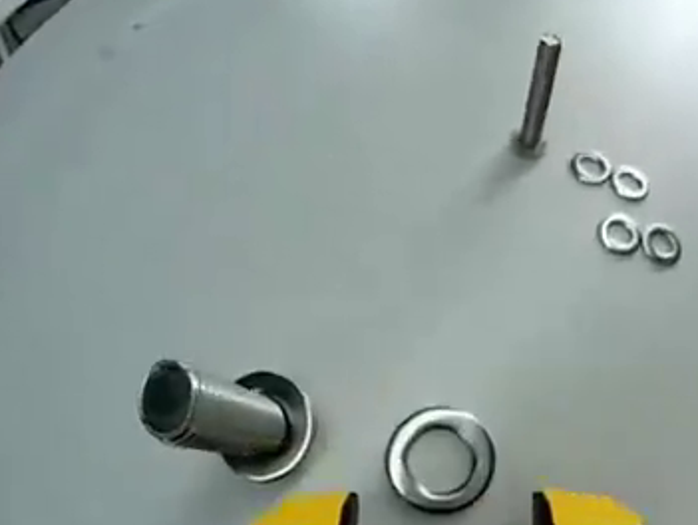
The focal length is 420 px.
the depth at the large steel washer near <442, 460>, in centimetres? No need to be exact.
approx. 12cm

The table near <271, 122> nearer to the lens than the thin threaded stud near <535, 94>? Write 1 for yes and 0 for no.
0

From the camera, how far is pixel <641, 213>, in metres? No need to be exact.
approx. 0.15m

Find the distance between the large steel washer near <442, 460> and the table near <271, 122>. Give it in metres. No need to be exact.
approx. 0.18m

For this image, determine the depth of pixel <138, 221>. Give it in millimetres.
approx. 206mm

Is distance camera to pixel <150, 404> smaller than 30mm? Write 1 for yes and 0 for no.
0

